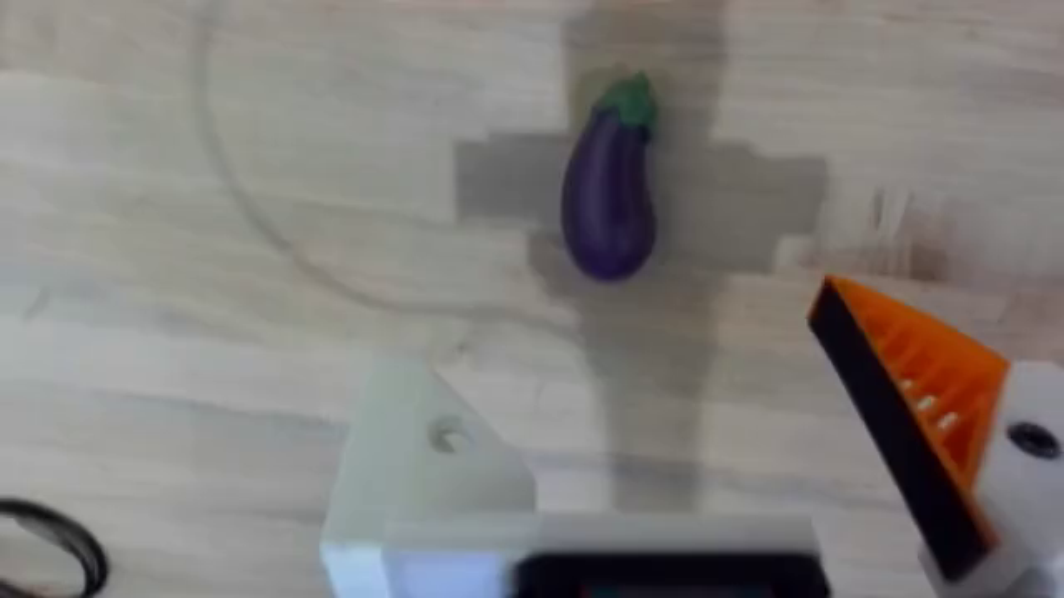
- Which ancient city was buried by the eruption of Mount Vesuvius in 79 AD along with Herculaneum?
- Pompeii
- Along its longest axis, how long is the purple vegetable @ (610, 180)? No need to be exact. Answer in a sentence.
- It's 0.09 m long.
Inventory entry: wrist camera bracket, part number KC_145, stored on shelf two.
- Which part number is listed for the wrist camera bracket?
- KC_145
- Can you tell how far the purple vegetable @ (610, 180) is from the camera? No need to be exact. Tell me briefly.
- 0.27 m, roughly.
- Tell me if the purple vegetable @ (610, 180) would slide into a 0.07 m opening without touching the sides.
- Yes
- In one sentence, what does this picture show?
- It shows a purple eggplant on a light wooden surface, seen from above with parts of a gripper in the foreground.
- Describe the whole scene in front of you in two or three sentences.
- A purple eggplant with a green stem, possibly a toy, lies on a pale wooden surface with a shadow falling across it. Parts of a gripper show at the bottom and right, including a white piece and a jaw with an orange ribbed pad edged in black. A thin, pale curved line runs across the left side of the surface, and a black loop sits in the lower left corner.
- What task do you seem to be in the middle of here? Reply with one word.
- Grasping
